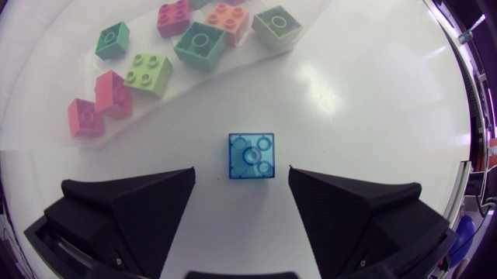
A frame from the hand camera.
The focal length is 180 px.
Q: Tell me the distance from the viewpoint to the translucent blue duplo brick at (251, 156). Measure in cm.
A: About 11.6 centimetres.
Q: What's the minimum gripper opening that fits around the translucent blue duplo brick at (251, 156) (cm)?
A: About 3.1 centimetres.
